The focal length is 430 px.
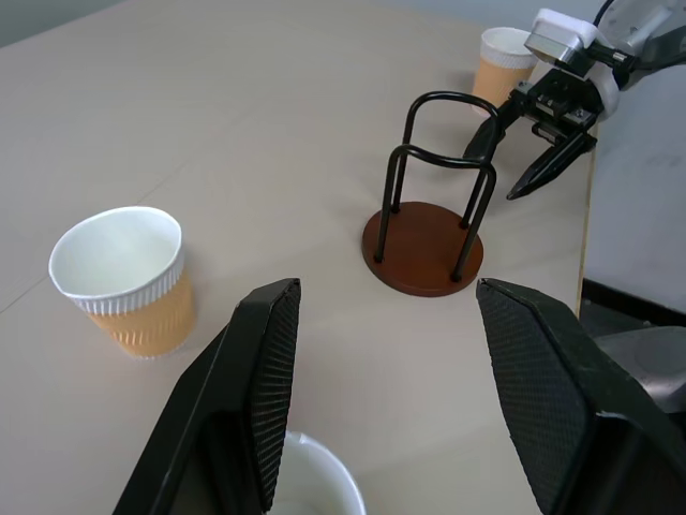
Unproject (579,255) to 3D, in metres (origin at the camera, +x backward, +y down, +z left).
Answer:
(-0.373, -0.003, -0.209)

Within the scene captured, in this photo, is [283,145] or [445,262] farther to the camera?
[283,145]

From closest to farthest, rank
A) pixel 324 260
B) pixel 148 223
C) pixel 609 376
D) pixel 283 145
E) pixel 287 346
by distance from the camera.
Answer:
pixel 609 376 < pixel 287 346 < pixel 148 223 < pixel 324 260 < pixel 283 145

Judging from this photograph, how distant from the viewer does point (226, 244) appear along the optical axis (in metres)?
0.376

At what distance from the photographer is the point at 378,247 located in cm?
34.3

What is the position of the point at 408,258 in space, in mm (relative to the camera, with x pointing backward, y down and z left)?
(-357, -1, -55)

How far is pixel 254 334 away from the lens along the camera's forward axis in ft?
0.233

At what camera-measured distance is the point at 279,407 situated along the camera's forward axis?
0.077 m

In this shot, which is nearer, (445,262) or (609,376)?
(609,376)

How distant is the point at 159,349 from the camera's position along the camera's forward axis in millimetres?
297

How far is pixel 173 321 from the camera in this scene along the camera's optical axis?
0.286m

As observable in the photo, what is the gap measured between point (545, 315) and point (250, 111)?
0.498 meters

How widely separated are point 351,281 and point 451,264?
0.280 ft

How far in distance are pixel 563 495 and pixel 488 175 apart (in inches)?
9.25

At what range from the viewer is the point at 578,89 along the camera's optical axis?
0.337 metres

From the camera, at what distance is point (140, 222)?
28.2cm

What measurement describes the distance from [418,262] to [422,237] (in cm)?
2.9

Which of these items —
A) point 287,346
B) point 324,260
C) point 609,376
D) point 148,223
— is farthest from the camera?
point 324,260

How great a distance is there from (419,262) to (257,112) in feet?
0.950

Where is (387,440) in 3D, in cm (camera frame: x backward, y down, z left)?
(-27.5, 11.8, -2.9)

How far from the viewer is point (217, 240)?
37.7 centimetres

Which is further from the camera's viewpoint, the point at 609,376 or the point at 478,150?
the point at 478,150

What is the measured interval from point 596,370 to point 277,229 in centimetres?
34.2
